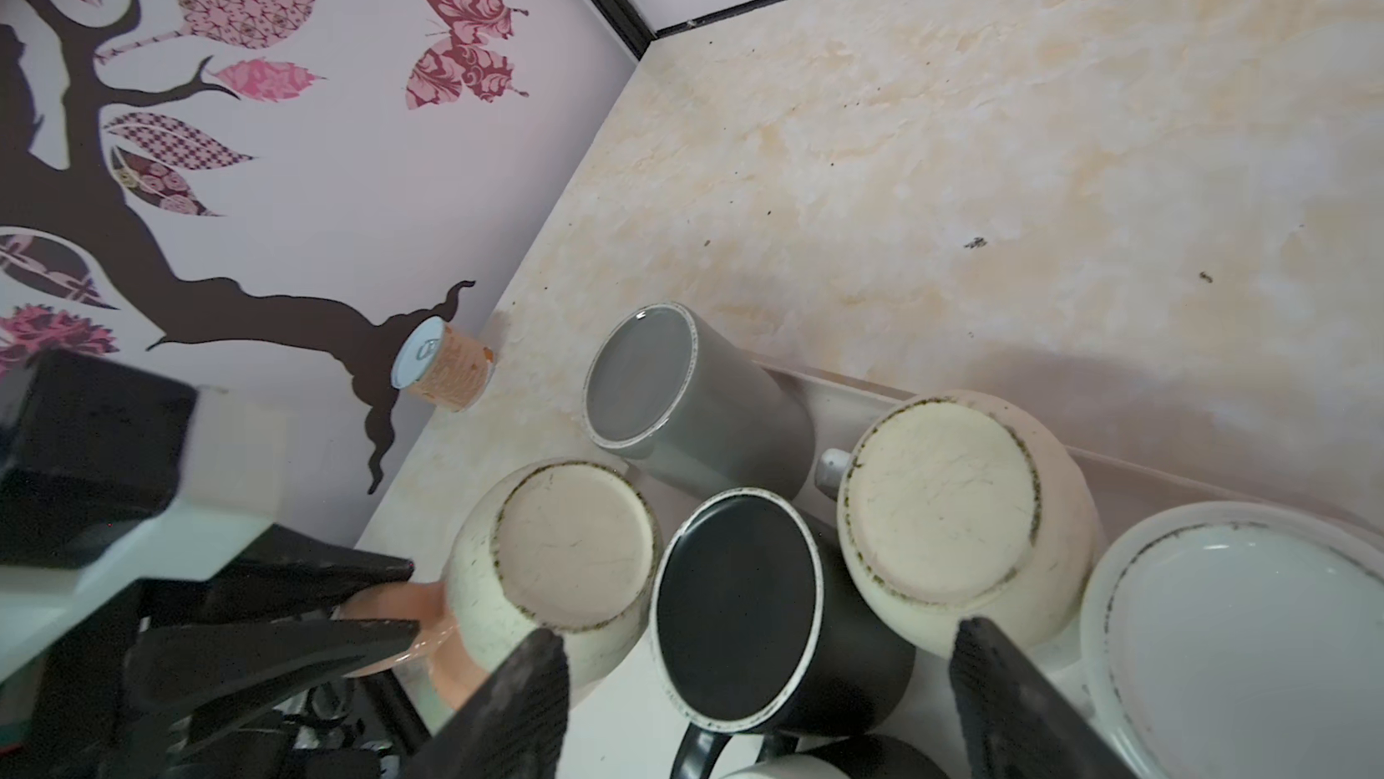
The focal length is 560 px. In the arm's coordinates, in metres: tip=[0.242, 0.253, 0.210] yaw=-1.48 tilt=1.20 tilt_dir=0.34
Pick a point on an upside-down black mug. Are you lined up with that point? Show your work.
Upside-down black mug: pixel (737, 602)
Going straight down, the gripper lands at: (1014, 736)
Offset right in the image: about -0.070 m
Offset up in the image: about 0.037 m
Image right, in the arm's axes = (cos(yaw), sin(yaw)) = (cos(-1.48), sin(-1.48)) = (0.091, -0.996)
Image up, in the arm's axes = (-sin(yaw), cos(yaw)) = (0.996, 0.091)
Move = offset right * image right + offset up * image up = -0.070 * (0.091, -0.996) + 0.037 * (0.996, 0.091) = (0.030, 0.073) m
New position = tip + move = (0.242, 0.253) + (0.030, 0.073) = (0.272, 0.326) m
Distance to move = sqrt(0.030^2 + 0.073^2) = 0.079 m
Lined up (within 0.02 m)? 0.079 >= 0.02, so no
